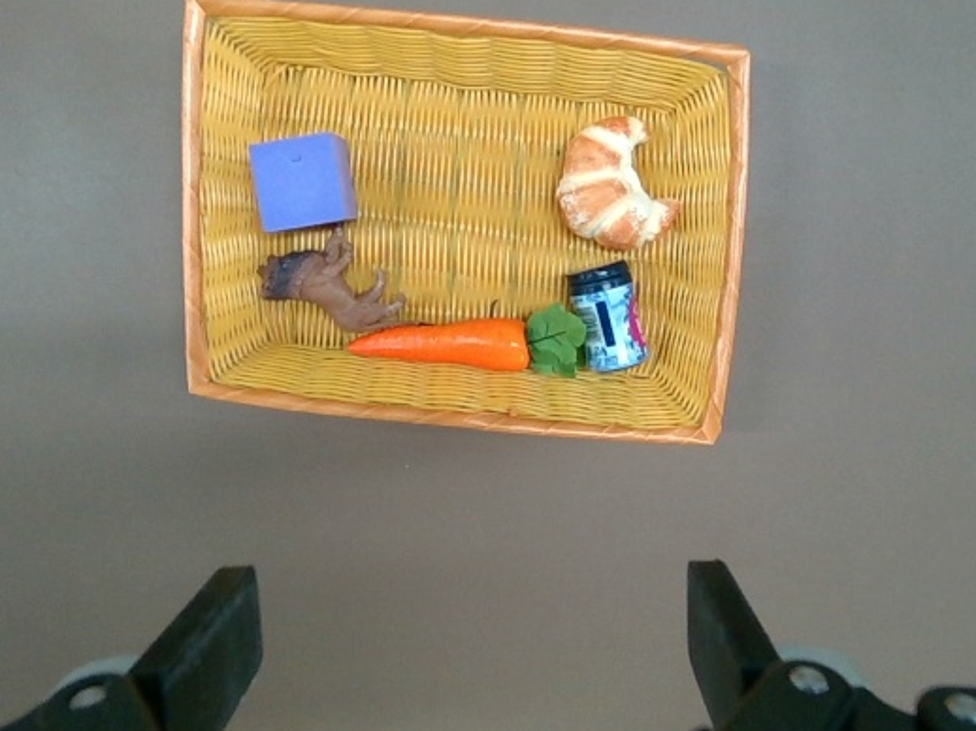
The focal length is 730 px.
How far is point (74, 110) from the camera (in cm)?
55.5
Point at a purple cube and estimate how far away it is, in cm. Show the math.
Pixel: (300, 174)
Edges: (256, 189), (349, 174)
Size in pixels = √((349 - 256)² + (189 - 174)²) = 94 px
Physical size ≈ 6.4 cm
Depth = focal length × physical size / size in pixels = 730 × 6.4 / 94 = 49.7 cm
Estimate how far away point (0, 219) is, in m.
0.562
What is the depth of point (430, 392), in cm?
54.1
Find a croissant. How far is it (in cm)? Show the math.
Pixel: (605, 206)
Edges: (584, 128), (638, 245)
Size in pixels = √((638 - 584)² + (245 - 128)²) = 129 px
Physical size ≈ 9.3 cm
Depth = focal length × physical size / size in pixels = 730 × 9.3 / 129 = 52.6 cm
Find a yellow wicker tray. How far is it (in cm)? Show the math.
Pixel: (458, 112)
Edges: (183, 197), (741, 247)
Size in pixels = √((741 - 183)² + (247 - 197)²) = 560 px
Physical size ≈ 38.6 cm
Depth = focal length × physical size / size in pixels = 730 × 38.6 / 560 = 50.3 cm
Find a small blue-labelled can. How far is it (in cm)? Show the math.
Pixel: (601, 291)
Edges: (595, 267), (622, 367)
Size in pixels = √((622 - 595)² + (367 - 267)²) = 104 px
Physical size ≈ 7.7 cm
Depth = focal length × physical size / size in pixels = 730 × 7.7 / 104 = 54.0 cm
